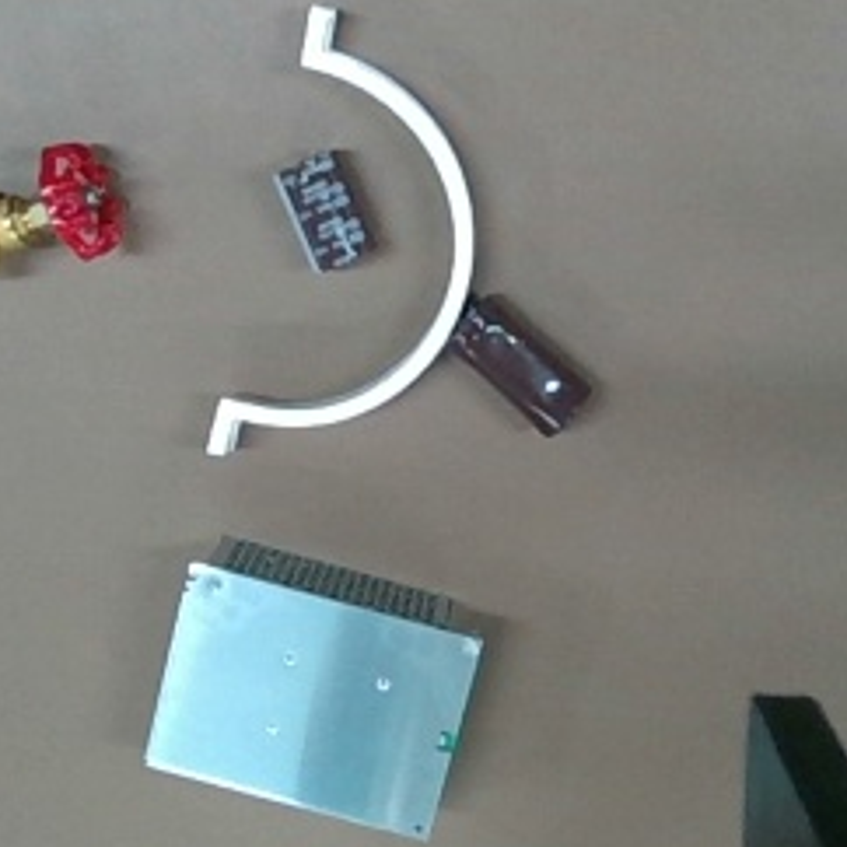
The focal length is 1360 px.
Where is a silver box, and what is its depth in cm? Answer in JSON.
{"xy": [316, 677], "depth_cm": 58.4}
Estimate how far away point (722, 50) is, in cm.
57.5
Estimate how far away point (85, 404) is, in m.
0.61
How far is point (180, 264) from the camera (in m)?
0.60
